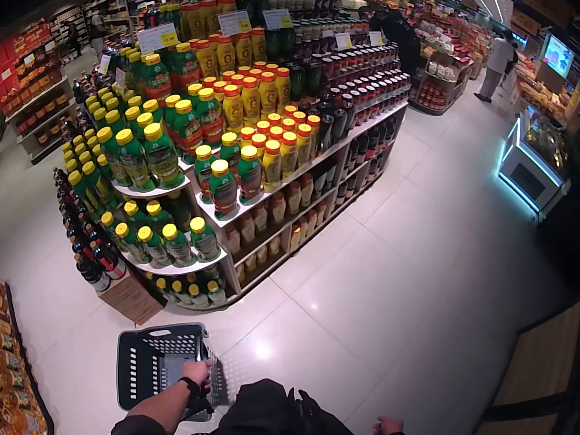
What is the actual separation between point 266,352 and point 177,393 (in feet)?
3.199

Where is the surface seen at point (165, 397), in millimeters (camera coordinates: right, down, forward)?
(-264, 392, 428)

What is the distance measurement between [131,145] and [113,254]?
21.94 inches

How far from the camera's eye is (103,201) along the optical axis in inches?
34.45

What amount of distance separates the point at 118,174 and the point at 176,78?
0.418m

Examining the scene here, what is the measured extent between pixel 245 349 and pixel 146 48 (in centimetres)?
155.2

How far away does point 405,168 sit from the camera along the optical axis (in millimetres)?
2430

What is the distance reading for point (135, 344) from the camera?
3.276 feet

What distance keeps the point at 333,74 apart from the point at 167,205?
1.002 m

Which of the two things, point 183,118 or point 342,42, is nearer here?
point 183,118

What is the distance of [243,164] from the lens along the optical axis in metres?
0.860

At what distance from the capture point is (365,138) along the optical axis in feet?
5.126

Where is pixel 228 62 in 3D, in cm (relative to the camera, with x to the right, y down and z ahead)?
(-24.3, -64.4, 93.9)

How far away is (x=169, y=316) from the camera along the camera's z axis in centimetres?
138.4

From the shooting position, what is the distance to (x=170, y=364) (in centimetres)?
119.1

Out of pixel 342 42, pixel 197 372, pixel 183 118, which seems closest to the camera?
pixel 197 372

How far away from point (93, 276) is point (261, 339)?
975 millimetres

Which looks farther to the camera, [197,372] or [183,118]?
[183,118]

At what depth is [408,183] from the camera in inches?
89.69

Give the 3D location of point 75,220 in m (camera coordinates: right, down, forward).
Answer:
(-1.068, 0.006, 1.002)

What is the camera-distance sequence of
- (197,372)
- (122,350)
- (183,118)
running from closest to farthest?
(197,372) < (183,118) < (122,350)

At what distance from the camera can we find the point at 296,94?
44.54 inches

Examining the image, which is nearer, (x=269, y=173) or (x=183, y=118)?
(x=183, y=118)
